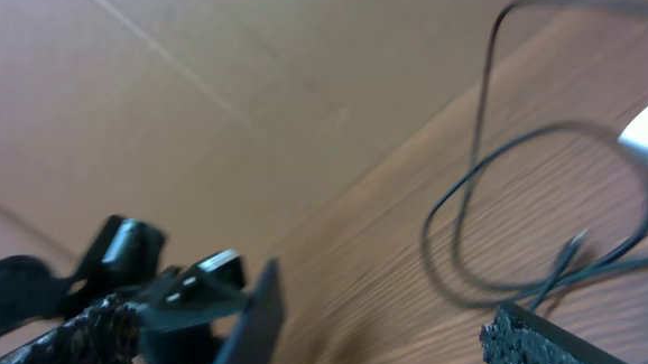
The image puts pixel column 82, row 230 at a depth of 92.1 cm.
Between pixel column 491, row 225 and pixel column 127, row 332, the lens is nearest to pixel column 127, row 332.
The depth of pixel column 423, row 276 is 36.7 cm.
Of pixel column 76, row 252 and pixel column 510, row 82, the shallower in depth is pixel column 510, row 82.
